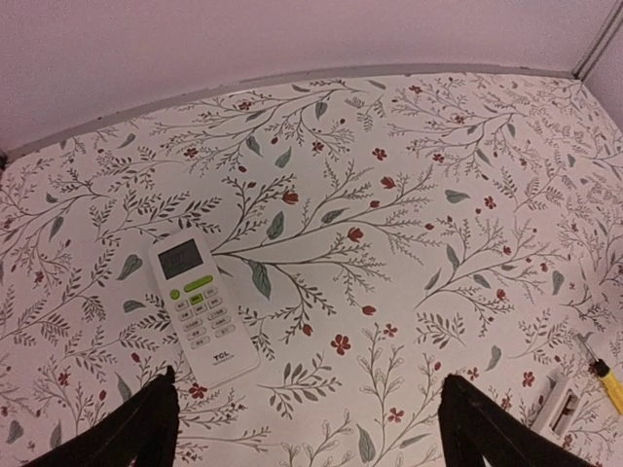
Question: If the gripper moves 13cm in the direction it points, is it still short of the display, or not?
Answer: yep

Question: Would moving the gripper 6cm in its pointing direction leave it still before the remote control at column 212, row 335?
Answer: yep

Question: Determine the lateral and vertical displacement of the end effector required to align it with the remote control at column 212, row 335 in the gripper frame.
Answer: 7.8cm left, 9.8cm down

